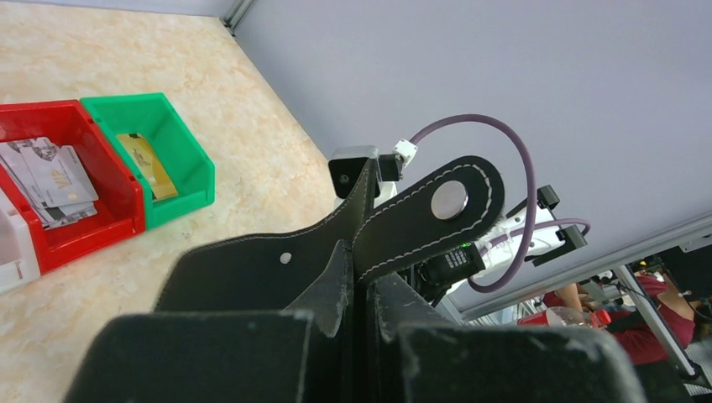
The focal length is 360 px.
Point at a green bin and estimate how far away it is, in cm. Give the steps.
Pixel: (142, 113)
Edges: (127, 95), (188, 211)
Apparent span = √((188 - 127)² + (211 - 95)²) = 131 px
True span ≈ 18.3 cm
Depth = focal length · true span / apparent span = 360 · 18.3 / 131 = 50.3 cm
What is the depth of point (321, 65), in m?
0.92
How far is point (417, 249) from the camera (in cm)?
8.8
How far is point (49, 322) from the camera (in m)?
0.39
